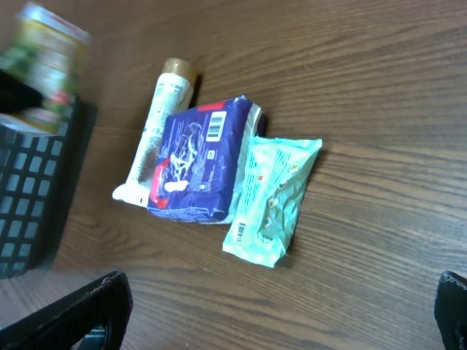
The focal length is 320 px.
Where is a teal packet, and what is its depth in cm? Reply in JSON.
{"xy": [269, 198], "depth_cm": 29.5}
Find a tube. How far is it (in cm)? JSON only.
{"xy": [159, 127], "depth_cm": 38.8}
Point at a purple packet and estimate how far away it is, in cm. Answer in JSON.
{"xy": [198, 157], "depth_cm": 32.6}
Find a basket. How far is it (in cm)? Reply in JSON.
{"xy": [21, 195], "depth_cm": 51.5}
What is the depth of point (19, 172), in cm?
51.2
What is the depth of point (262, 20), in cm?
41.4
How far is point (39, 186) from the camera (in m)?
0.535
